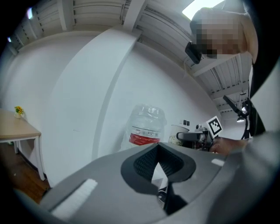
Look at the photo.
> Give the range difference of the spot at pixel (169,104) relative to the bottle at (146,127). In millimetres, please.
680 mm
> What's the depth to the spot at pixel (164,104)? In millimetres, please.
1017 mm
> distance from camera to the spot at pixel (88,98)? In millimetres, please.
397 mm
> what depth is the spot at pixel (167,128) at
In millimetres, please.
982 mm
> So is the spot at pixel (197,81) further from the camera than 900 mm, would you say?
yes
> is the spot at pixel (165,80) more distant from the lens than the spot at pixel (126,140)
yes
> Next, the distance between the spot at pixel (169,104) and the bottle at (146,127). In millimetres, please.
839 mm
